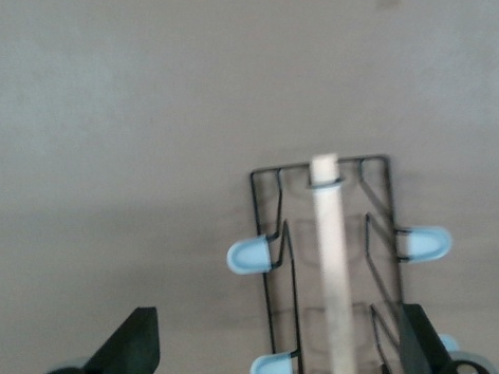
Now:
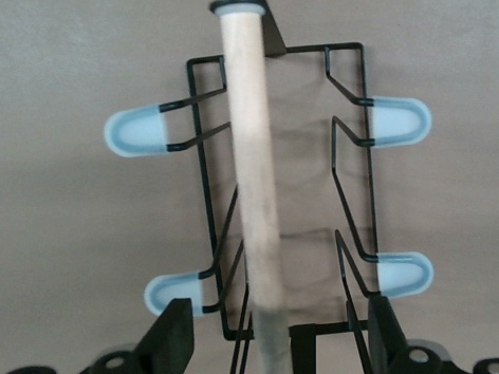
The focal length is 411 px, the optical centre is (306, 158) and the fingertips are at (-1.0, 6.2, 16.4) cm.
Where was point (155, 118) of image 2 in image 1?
[261, 245]
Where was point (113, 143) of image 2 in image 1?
[232, 263]
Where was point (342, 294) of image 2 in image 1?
[376, 359]
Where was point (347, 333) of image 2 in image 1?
out of view
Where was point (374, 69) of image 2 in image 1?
[397, 173]
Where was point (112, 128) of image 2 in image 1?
[232, 253]
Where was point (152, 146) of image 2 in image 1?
[259, 264]
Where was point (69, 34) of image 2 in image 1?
[157, 151]
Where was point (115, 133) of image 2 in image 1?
[234, 257]
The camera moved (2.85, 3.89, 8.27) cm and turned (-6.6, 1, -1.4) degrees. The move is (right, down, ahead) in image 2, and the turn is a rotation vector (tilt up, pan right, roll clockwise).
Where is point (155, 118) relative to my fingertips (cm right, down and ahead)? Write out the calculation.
In image 1: (261, 245)
Lens distortion: small
Without the rotation = (261, 245) rotated by (6.6, -1, 1.4) degrees = (253, 195)
Parallax in x = 253 − 155 = 98 px
Pixels from centre = 253 − 306 = -53 px
Depth = (focal length × move right − pixels from centre × move ahead) / parallax = (411 × 2.85 − (-53) × 8.27) / 98 = (1171.35 − (-438.31)) / 98 = 1609.66 / 98 = 16.4 cm
Right of the camera = (x − centre x) × depth / focal length = (155 − 306) × 16.4 / 411 = -6.0 cm
Down from the camera = (y − centre y) × depth / focal length = (118 − 158) × 16.4 / 411 = -1.6 cm
Offset = (right, down, depth) − fingertips = (-6.0, -1.6, 16.4) − (-1.0, 6.2, 16.4) = (-5.0, -7.8, 0.0) cm
Would closing now pinch that exact spot? no
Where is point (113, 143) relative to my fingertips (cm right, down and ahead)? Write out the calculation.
In image 1: (232, 263)
Lens distortion: small
Without the rotation = (232, 263) rotated by (6.6, -1, 1.4) degrees = (224, 212)
Parallax in x = 224 − 113 = 111 px
Pixels from centre = 224 − 306 = -82 px
Depth = (focal length × move right − pixels from centre × move ahead) / parallax = (411 × 2.85 − (-82) × 8.27) / 111 = (1171.35 − (-678.14)) / 111 = 1849.49 / 111 = 16.7 cm
Right of the camera = (x − centre x) × depth / focal length = (113 − 306) × 16.7 / 411 = -7.8 cm
Down from the camera = (y − centre y) × depth / focal length = (143 − 158) × 16.7 / 411 = -0.6 cm
Offset = (right, down, depth) − fingertips = (-7.8, -0.6, 16.7) − (-1.0, 6.2, 16.4) = (-6.8, -6.8, 0.3) cm
Would closing now pinch that exact spot? no
